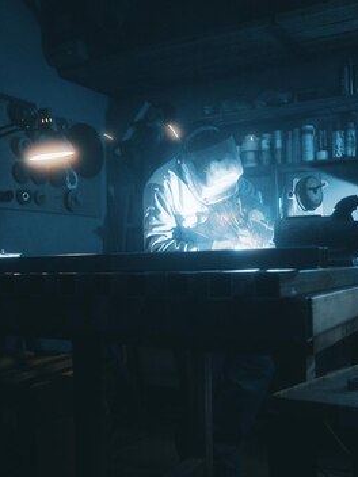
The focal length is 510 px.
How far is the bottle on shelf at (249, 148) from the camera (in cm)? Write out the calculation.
Edge pixels: (249, 133), (249, 167)
Physical size ≈ 27.6 cm
Size in pixels = 167 − 133 = 34 px
Distance = focal length × physical size ÷ size in pixels = 510 × 27.6 ÷ 34 = 414.0 cm
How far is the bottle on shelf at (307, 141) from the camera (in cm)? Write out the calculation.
Edge pixels: (308, 124), (307, 161)
Physical size ≈ 29.0 cm
Size in pixels = √((308 − 307)² + (161 − 124)²) = 37 px
Distance = focal length × physical size ÷ size in pixels = 510 × 29.0 ÷ 37 = 399.7 cm
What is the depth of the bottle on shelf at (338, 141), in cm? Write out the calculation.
Edge pixels: (338, 129), (339, 158)
Physical size ≈ 22.0 cm
Size in pixels = √((339 − 338)² + (158 − 129)²) = 29 px
Distance = focal length × physical size ÷ size in pixels = 510 × 22.0 ÷ 29 = 386.9 cm
